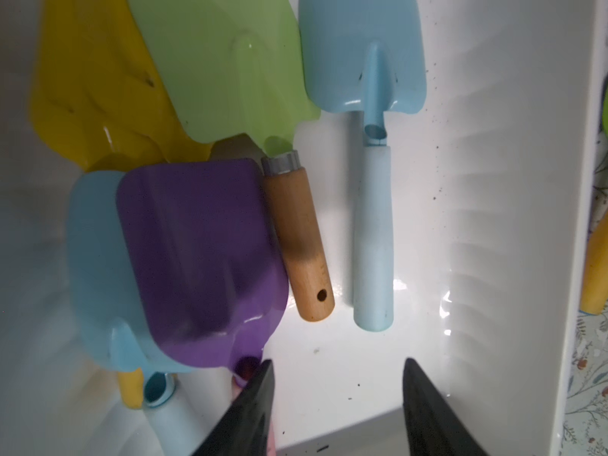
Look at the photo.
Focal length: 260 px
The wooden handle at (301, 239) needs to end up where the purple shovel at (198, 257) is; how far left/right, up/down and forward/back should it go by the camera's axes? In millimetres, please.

40 millimetres left / 6 millimetres down / 18 millimetres back

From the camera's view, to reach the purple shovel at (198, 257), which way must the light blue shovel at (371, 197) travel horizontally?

Left

